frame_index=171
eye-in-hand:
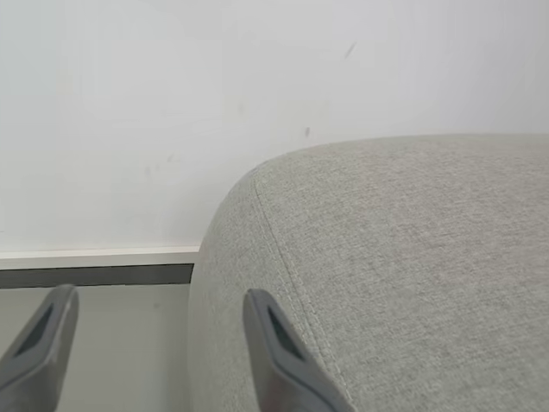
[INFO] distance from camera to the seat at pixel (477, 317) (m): 0.188
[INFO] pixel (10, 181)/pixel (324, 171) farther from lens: pixel (10, 181)
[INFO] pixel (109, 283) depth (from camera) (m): 0.644
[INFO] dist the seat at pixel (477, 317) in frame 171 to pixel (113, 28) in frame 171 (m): 0.461
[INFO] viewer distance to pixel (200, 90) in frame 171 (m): 0.538
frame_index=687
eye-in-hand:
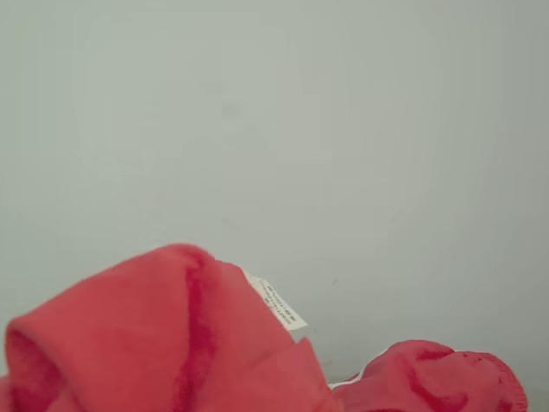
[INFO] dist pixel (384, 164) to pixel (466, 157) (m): 0.106
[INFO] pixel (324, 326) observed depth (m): 0.710
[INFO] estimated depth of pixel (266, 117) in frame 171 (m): 0.581
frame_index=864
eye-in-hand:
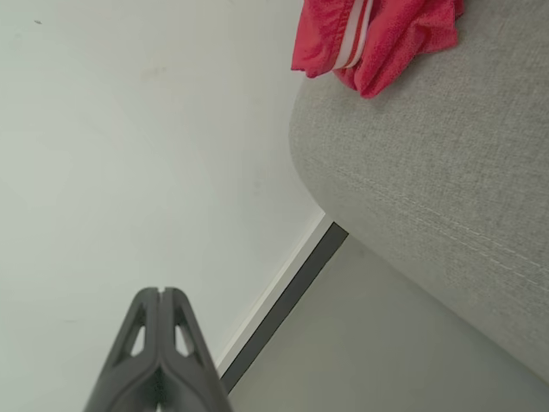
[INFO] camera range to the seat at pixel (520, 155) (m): 0.220
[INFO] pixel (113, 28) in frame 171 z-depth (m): 0.477
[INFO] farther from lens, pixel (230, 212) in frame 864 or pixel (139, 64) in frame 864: pixel (230, 212) in frame 864
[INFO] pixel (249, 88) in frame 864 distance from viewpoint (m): 0.667
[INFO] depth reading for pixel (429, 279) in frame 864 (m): 0.300
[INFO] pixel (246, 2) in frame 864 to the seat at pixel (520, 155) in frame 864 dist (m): 0.507
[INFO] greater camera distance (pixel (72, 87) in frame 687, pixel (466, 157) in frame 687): pixel (466, 157) in frame 687
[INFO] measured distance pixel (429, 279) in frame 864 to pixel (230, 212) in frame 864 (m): 0.451
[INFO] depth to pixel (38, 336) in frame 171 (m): 0.079
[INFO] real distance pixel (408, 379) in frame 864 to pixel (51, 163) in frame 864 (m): 0.591
